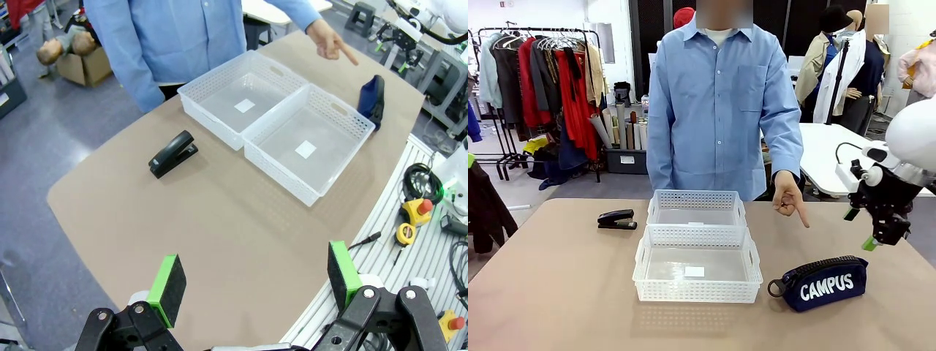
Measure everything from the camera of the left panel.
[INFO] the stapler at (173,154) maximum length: 11.6 centimeters
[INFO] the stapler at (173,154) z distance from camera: 56.2 centimeters
